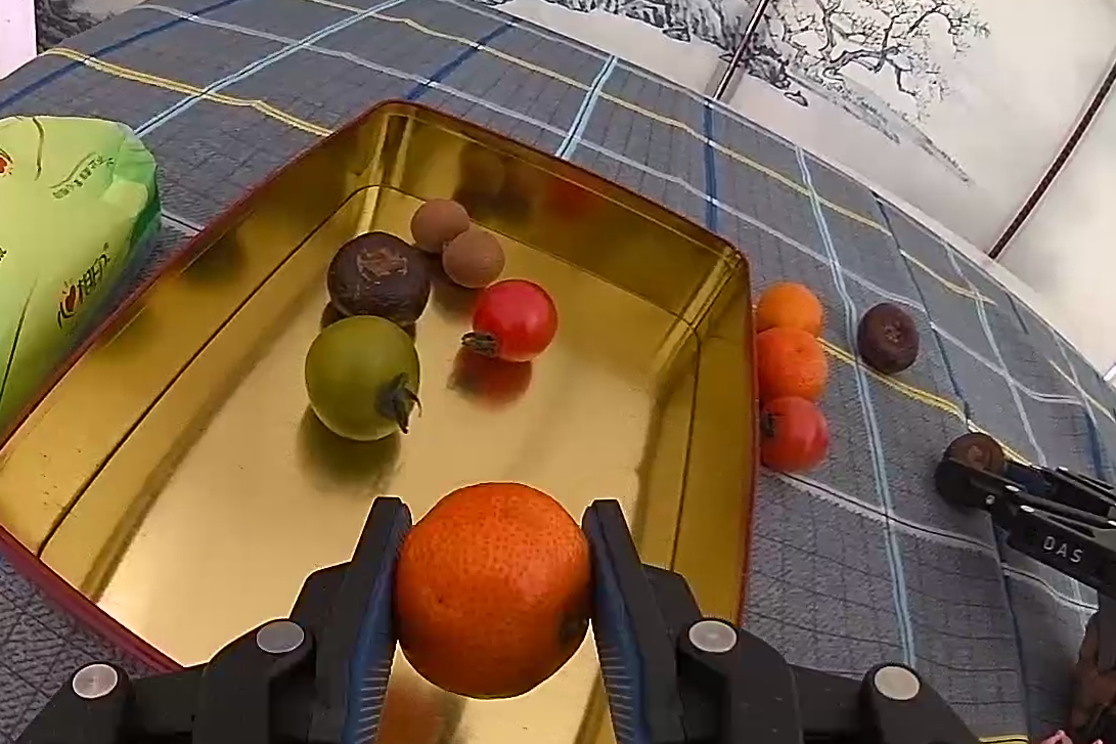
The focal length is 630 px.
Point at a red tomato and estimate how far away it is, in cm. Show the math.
Position in the image: (516, 322)
Edge pixels: (500, 363), (527, 279)
Size in pixels = √((527 - 500)² + (363 - 279)²) = 88 px
Physical size ≈ 3.2 cm
Distance from the camera = focal length · physical size / size in pixels = 630 · 3.2 / 88 = 22.9 cm
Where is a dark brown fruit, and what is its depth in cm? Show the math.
Position in the image: (381, 276)
Edge pixels: (326, 276), (431, 286)
Size in pixels = √((431 - 326)² + (286 - 276)²) = 105 px
Physical size ≈ 3.8 cm
Distance from the camera = focal length · physical size / size in pixels = 630 · 3.8 / 105 = 22.8 cm
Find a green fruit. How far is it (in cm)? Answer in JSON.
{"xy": [362, 379], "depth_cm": 17.4}
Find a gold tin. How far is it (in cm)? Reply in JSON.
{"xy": [166, 512], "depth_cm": 16.0}
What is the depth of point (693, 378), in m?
0.261
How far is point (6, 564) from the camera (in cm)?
13.0
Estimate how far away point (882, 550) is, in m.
0.231
